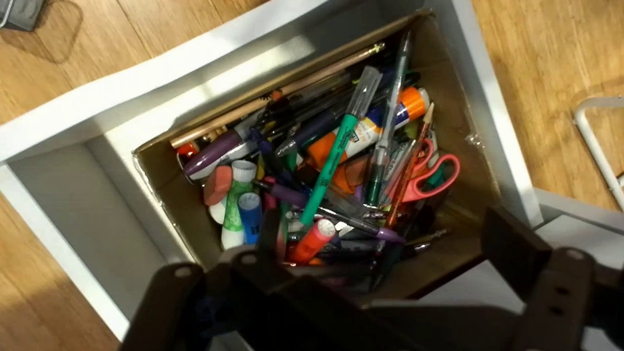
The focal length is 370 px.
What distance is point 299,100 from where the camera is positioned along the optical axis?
0.28 metres

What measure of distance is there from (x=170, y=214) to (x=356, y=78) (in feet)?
0.58

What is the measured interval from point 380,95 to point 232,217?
0.16 m

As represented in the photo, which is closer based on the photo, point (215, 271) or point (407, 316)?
point (407, 316)

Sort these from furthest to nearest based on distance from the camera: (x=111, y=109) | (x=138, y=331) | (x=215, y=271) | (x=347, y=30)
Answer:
(x=347, y=30) → (x=111, y=109) → (x=215, y=271) → (x=138, y=331)

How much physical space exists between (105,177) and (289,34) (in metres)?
0.20

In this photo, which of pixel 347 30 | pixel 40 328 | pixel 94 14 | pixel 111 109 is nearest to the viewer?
pixel 111 109

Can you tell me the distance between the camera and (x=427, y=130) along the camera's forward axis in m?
0.32

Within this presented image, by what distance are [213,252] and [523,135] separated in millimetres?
753

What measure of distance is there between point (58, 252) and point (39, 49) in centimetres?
55.5

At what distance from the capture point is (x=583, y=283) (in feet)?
0.31

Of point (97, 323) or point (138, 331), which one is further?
point (97, 323)

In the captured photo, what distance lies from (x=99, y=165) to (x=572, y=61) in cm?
91.3

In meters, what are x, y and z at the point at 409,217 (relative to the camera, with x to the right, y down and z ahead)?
(0.089, 0.038, 0.335)

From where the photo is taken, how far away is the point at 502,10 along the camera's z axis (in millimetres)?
747

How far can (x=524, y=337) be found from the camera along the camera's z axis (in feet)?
0.24

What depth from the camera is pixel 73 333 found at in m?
0.70

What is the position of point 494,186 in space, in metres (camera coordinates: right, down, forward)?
(0.146, 0.009, 0.297)

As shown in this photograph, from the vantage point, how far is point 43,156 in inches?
9.84

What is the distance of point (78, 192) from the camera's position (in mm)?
272

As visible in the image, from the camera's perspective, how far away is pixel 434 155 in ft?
1.14

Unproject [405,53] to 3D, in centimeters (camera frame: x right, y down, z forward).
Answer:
(7.1, -9.3, 28.2)

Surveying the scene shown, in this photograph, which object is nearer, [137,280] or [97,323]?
[137,280]
